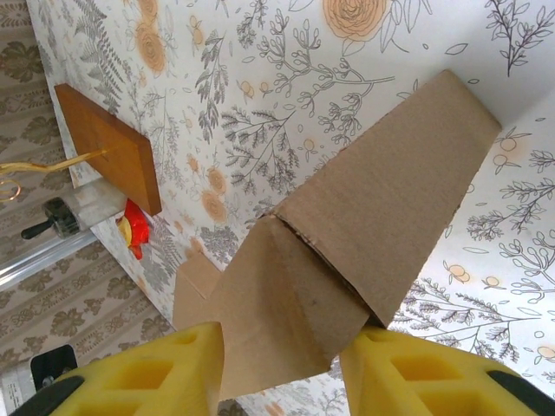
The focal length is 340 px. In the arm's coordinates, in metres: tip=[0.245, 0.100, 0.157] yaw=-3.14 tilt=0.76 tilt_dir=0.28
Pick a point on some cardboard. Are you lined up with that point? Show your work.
Cardboard: pixel (334, 260)
Spot straight below the gripper: (284, 336)
Offset right in the image ≈ 0.006 m
Offset up in the image ≈ 0.025 m
Image right, in the arm's axes = (cos(yaw), sin(yaw)) = (cos(-3.14), sin(-3.14)) = (-1.000, -0.002)
Image up, in the arm's axes = (-sin(yaw), cos(yaw)) = (0.002, -1.000)
Move = offset right × image right + offset up × image up = 0.006 × (-1.000, -0.002) + 0.025 × (0.002, -1.000) = (-0.006, -0.025) m
New position = tip + move = (0.245, 0.100) + (-0.006, -0.025) = (0.239, 0.075) m
Distance to move = √((-0.006)² + (-0.025)²) = 0.026 m
Lined up (within 0.02 m)? 0.026 ≥ 0.02, so no
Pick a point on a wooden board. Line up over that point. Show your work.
Wooden board: pixel (127, 164)
Spot straight below the gripper: (284, 336)
Offset right in the image ≈ -0.379 m
Offset up in the image ≈ -0.127 m (as if seen from straight overhead; perspective puts the point's pixel above the landing spot)
Image right, in the arm's axes = (cos(yaw), sin(yaw)) = (cos(-3.14), sin(-3.14)) = (-1.000, -0.002)
Image up, in the arm's axes = (-sin(yaw), cos(yaw)) = (0.002, -1.000)
Move = offset right × image right + offset up × image up = -0.379 × (-1.000, -0.002) + (-0.127) × (0.002, -1.000) = (0.379, 0.128) m
New position = tip + move = (0.245, 0.100) + (0.379, 0.128) = (0.624, 0.228) m
Distance to move = √(0.379² + 0.128²) = 0.400 m
Already lined up (within 0.02 m)? 0.400 ≥ 0.02, so no
